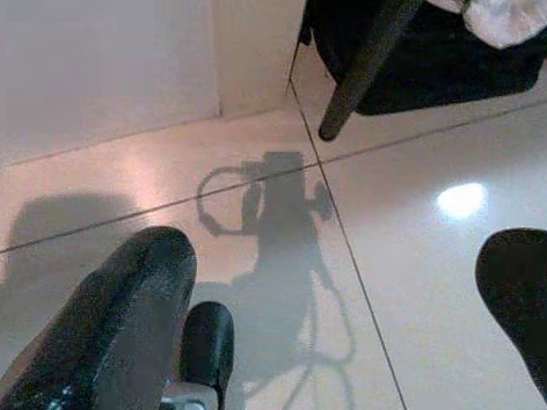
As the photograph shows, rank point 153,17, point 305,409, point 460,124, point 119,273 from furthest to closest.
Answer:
point 460,124 → point 305,409 → point 153,17 → point 119,273

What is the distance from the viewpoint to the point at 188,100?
0.656 meters

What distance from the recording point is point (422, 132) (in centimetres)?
73.9

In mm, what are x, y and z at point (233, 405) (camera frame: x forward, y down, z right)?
(633, 275, -54)

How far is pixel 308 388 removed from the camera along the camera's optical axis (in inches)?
25.41

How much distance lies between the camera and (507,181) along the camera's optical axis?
737 millimetres

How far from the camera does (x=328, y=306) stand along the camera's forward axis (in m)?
0.667

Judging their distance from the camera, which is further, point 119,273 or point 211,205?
point 211,205

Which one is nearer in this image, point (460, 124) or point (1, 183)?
point (1, 183)

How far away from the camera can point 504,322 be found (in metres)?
0.091

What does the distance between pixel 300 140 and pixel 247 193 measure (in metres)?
0.116

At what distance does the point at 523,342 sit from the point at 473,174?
2.313 ft

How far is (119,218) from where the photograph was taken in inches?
26.41

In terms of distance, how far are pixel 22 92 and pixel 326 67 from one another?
1.372 feet

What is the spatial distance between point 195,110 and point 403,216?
1.142 feet

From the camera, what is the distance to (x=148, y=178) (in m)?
0.686

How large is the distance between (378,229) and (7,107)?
504mm

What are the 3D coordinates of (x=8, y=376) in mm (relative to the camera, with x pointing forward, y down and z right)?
(61, 22, -34)

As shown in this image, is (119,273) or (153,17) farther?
(153,17)

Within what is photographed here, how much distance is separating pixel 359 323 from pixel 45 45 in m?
0.516

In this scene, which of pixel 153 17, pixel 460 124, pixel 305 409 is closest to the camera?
pixel 153 17

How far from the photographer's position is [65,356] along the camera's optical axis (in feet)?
0.201

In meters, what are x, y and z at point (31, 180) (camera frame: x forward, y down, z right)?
(0.672, -0.034, -0.335)
